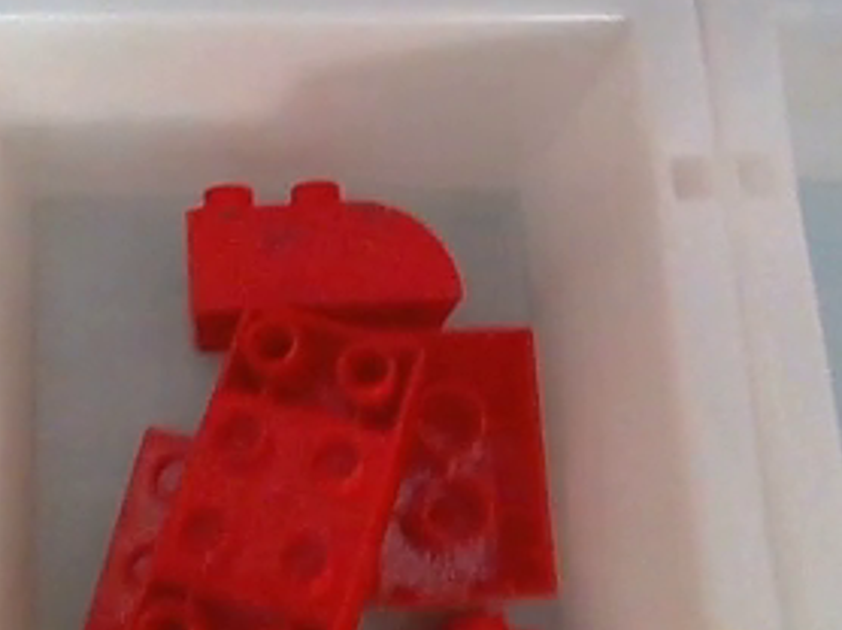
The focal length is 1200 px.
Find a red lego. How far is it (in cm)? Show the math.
Position in the image: (364, 261)
Opposite edges: (190, 271), (440, 243)
Size in the image = √((440 − 190)² + (271 − 243)²) = 252 px
Real size ≈ 4.4 cm
Depth = focal length × real size / size in the image = 1200 × 4.4 / 252 = 21.0 cm
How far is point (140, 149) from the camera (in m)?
0.215
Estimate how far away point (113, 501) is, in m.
0.225
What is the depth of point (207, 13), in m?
0.171
